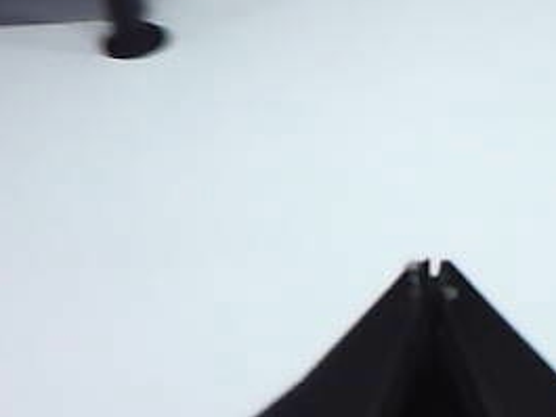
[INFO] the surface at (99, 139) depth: 0.367 m
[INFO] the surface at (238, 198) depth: 0.328 m
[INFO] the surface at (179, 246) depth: 0.312 m
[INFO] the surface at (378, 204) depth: 0.316 m
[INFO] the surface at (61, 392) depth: 0.272 m
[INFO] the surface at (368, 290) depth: 0.285 m
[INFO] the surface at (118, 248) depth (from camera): 0.316 m
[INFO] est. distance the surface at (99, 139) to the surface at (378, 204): 0.113 m
